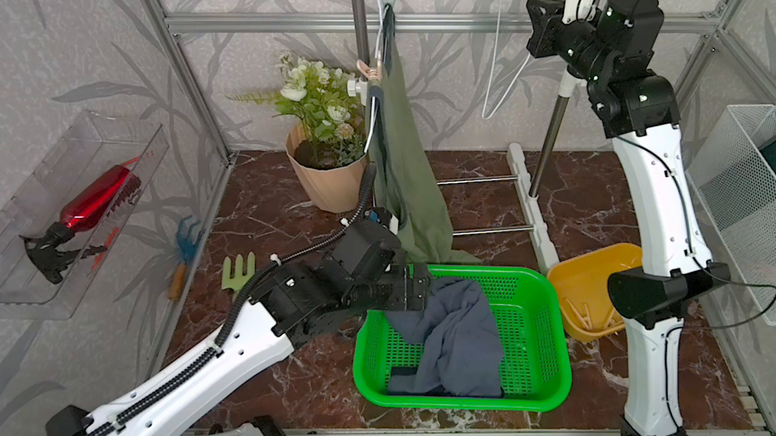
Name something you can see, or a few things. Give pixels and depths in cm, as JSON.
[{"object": "wooden clothespin on green top", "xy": [369, 74], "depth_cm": 62.6}, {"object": "green clothespin on hanger", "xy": [395, 0], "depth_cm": 84.1}]
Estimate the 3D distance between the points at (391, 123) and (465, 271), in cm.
33.8
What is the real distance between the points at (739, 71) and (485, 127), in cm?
56.8
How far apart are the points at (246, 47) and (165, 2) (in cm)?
17.5
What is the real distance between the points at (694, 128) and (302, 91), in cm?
93.2
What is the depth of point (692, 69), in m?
1.042
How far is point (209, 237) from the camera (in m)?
1.062
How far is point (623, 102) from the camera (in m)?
0.530
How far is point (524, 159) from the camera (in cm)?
116.0
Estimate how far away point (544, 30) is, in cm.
61.9
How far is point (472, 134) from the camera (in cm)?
123.3
